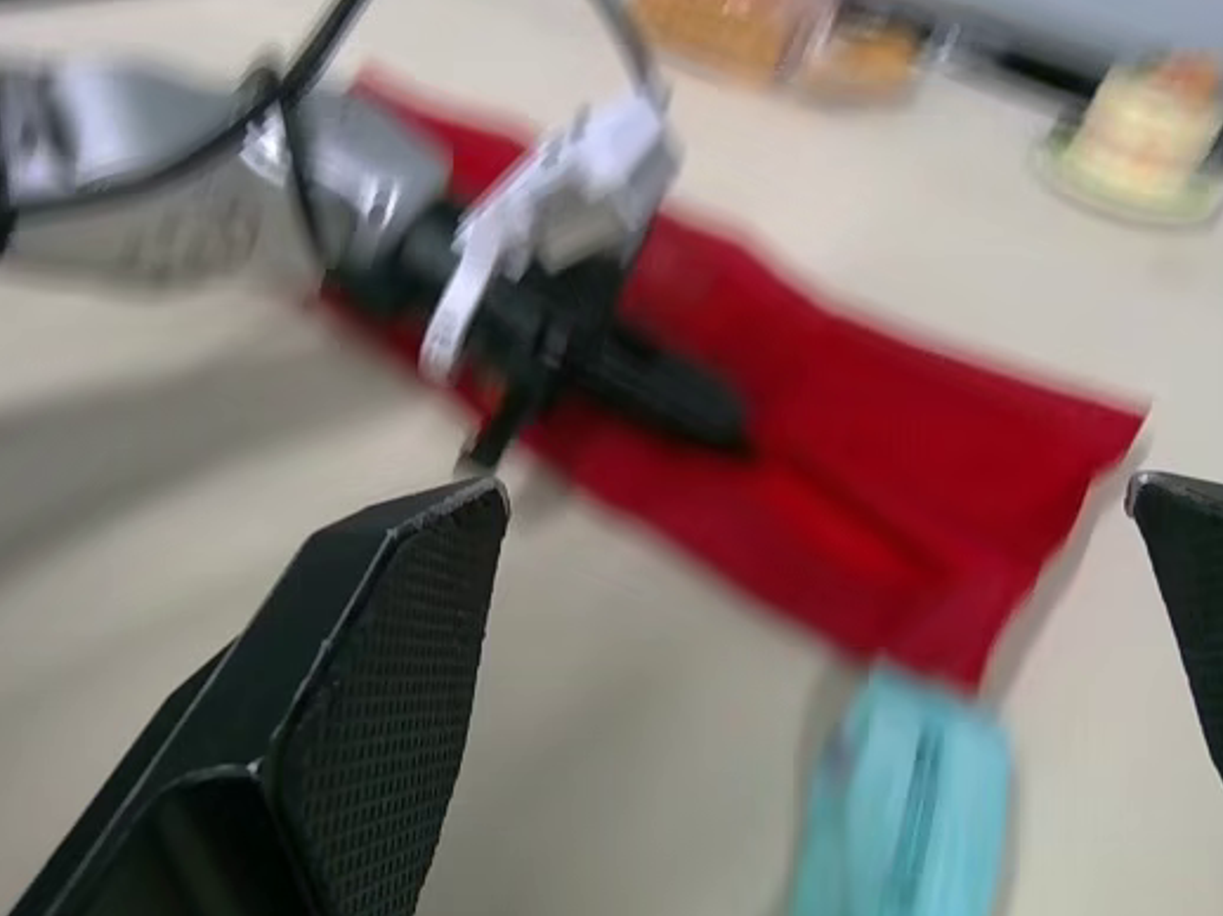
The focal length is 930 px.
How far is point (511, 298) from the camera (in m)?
0.298
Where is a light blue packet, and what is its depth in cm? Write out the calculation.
Pixel: (898, 865)
Endpoints: (804, 838), (999, 870)
Apparent size = √((999 - 804)² + (870 - 838)²) = 198 px
Actual size ≈ 4.6 cm
Depth = focal length · actual size / apparent size = 930 · 4.6 / 198 = 21.6 cm
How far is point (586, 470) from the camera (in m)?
0.315
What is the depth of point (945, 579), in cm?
29.5
